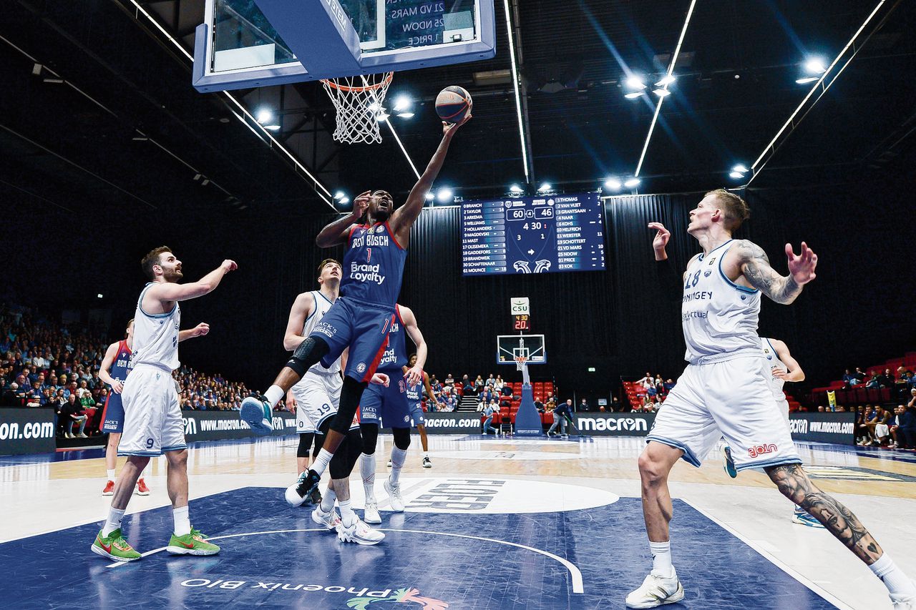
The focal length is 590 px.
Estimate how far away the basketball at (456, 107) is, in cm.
388.3
